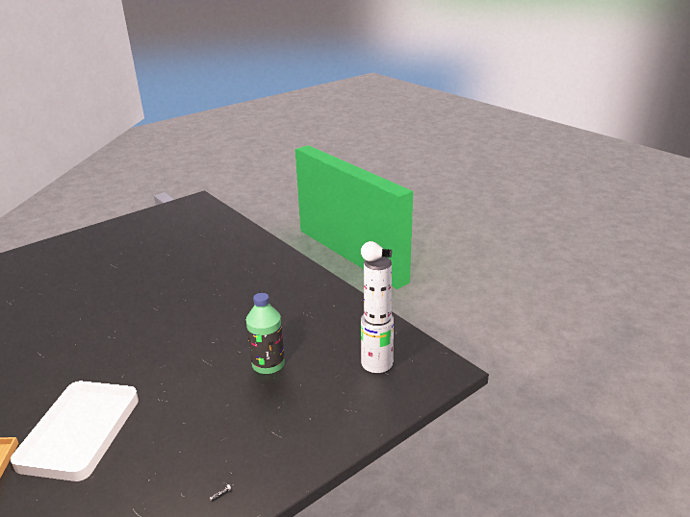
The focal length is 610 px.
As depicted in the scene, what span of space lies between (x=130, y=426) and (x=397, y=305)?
6.293ft

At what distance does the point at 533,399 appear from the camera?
2385mm

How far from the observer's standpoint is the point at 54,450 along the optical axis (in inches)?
43.67

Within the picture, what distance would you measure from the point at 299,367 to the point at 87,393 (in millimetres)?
428

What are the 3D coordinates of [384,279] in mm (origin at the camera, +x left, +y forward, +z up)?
(-74, 1155, -40)

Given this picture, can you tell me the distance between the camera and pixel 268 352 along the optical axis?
1249 mm

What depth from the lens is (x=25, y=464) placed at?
1056 millimetres

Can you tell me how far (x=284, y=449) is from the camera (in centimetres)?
110.1

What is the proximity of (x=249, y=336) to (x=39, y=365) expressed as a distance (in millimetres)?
470

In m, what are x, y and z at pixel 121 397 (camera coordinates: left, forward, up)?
(0.444, 1.223, -0.277)

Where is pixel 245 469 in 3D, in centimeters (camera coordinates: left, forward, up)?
(17.2, 106.4, -36.7)

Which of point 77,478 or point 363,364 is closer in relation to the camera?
point 77,478

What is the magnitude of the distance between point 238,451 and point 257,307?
0.909ft

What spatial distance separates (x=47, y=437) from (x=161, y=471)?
9.57 inches

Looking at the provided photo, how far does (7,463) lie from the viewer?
108.7cm

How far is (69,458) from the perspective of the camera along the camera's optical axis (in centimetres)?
109.1

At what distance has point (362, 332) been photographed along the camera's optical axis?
1.238 metres

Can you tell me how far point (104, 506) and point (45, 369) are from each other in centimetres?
42.2

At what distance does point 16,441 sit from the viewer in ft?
3.685
